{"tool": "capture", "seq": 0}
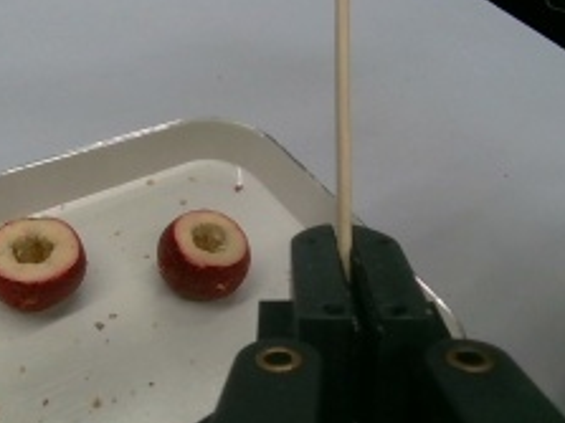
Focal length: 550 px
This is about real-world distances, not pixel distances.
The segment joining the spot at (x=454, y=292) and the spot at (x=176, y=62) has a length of 18.4 cm.
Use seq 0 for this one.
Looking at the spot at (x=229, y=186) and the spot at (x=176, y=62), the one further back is the spot at (x=176, y=62).
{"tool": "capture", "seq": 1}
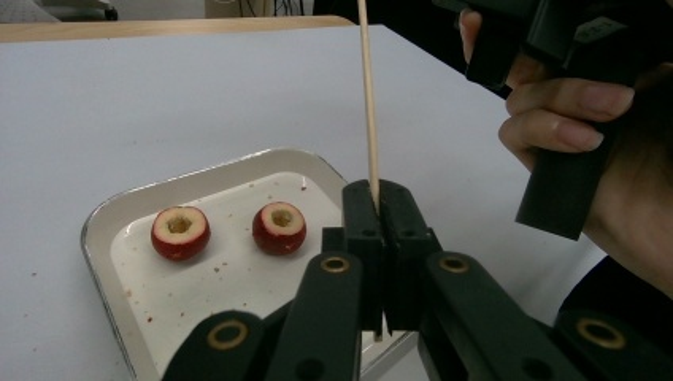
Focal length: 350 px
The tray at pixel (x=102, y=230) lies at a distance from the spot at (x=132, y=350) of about 7.1 cm.
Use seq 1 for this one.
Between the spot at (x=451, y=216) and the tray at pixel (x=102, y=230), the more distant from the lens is the spot at (x=451, y=216).
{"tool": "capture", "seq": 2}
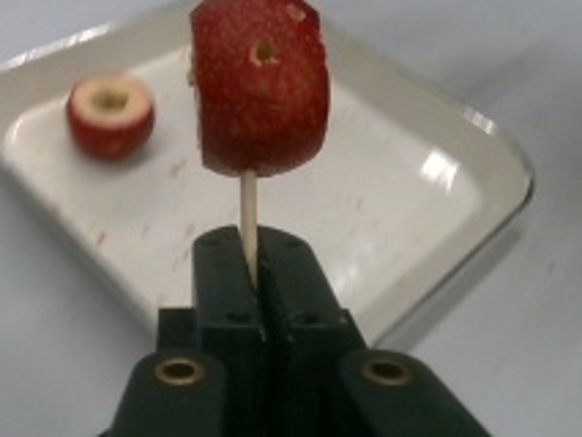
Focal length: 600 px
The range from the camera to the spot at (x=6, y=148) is 18.6 cm.
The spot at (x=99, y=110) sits 18.4 cm from the camera.
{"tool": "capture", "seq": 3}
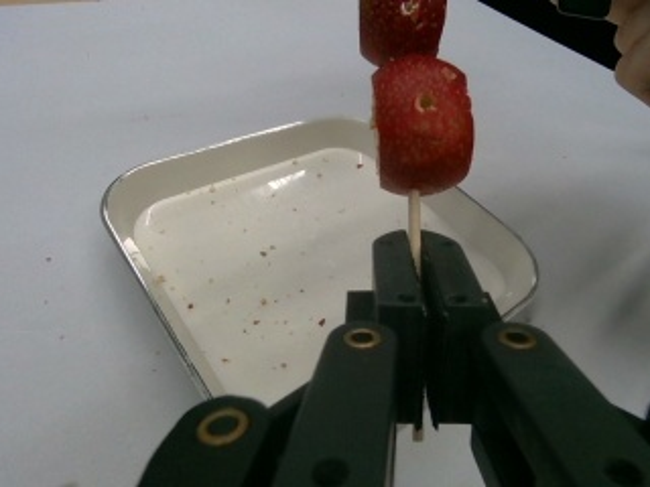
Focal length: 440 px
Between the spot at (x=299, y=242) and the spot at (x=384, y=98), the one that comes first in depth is the spot at (x=384, y=98).
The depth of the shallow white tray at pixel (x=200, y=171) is 22.2 cm.
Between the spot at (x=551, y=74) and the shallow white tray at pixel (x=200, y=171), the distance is 34.1 cm.
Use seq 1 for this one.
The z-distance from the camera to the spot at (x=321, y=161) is 24.9 cm.
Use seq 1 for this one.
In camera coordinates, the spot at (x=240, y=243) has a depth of 20.3 cm.
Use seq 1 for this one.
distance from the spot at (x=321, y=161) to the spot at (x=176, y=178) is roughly 9.6 cm
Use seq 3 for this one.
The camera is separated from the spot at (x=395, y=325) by 7.7 cm.
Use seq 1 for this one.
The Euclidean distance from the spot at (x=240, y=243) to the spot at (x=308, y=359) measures 16.4 cm.
